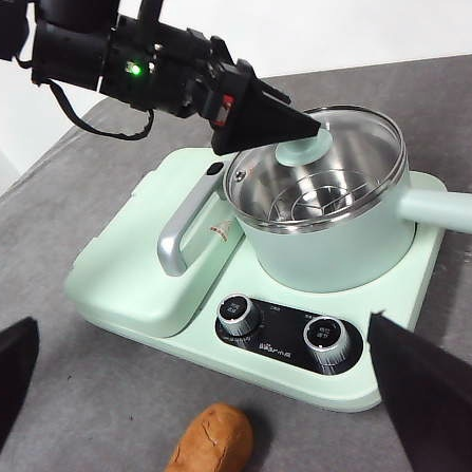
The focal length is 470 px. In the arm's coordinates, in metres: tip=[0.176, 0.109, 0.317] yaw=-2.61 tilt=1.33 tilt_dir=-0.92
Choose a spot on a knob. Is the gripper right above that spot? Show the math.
Knob: pixel (238, 313)
Where the gripper would land: below the image
Gap right in the image ≈ -0.065 m
Gap up in the image ≈ 0.210 m
Image right, in the arm's axes = (cos(yaw), sin(yaw)) = (cos(-2.61), sin(-2.61)) = (-0.862, -0.507)
Image up, in the arm's axes = (-sin(yaw), cos(yaw)) = (0.507, -0.862)
Move = gap right × image right + gap up × image up = -0.065 × (-0.862, -0.507) + 0.210 × (0.507, -0.862) = (0.163, -0.148) m
New position = tip + move = (0.176, 0.109) + (0.163, -0.148) = (0.339, -0.039) m
Distance to move = √(0.163² + (-0.148)²) = 0.220 m
Lined up (within 0.02 m)? 0.220 ≥ 0.02, so no
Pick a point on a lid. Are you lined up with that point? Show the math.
Lid: pixel (280, 186)
Where the gripper would land: below the image
Gap right in the image ≈ 0.004 m
Gap up in the image ≈ 0.309 m
Image right, in the arm's axes = (cos(yaw), sin(yaw)) = (cos(-2.61), sin(-2.61)) = (-0.862, -0.507)
Image up, in the arm's axes = (-sin(yaw), cos(yaw)) = (0.507, -0.862)
Move = gap right × image right + gap up × image up = 0.004 × (-0.862, -0.507) + 0.309 × (0.507, -0.862) = (0.153, -0.268) m
New position = tip + move = (0.176, 0.109) + (0.153, -0.268) = (0.329, -0.159) m
Distance to move = √(0.153² + (-0.268)²) = 0.309 m
Lined up (within 0.02 m)? 0.309 ≥ 0.02, so no
